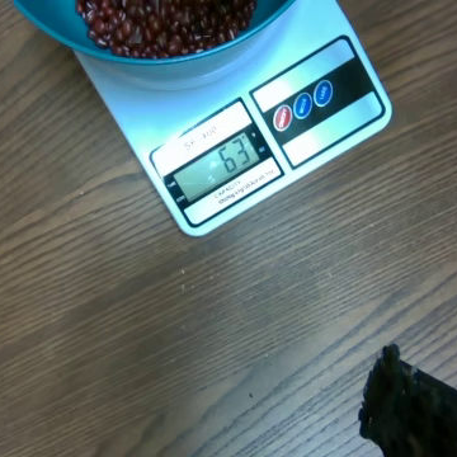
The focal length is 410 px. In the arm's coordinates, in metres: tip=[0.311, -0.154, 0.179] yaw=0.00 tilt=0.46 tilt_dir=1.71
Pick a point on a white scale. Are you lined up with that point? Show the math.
White scale: at (229, 135)
Where the gripper would land: (195, 278)
Gap right in the image ≈ 0.020 m
Gap up in the image ≈ 0.092 m
Image right, in the arm's axes = (cos(yaw), sin(yaw)) = (cos(0.00), sin(0.00)) = (1.000, 0.000)
Image up, in the arm's axes = (-sin(yaw), cos(yaw)) = (0.000, 1.000)
Move = gap right · image right + gap up · image up = 0.020 · (1.000, 0.000) + 0.092 · (0.000, 1.000) = (0.020, 0.092) m
Goal = tip + move = (0.311, -0.154) + (0.020, 0.092) = (0.331, -0.062) m
Distance to move = √(0.020² + 0.092²) = 0.094 m
Lined up (within 0.02 m)? 0.094 ≥ 0.02, so no
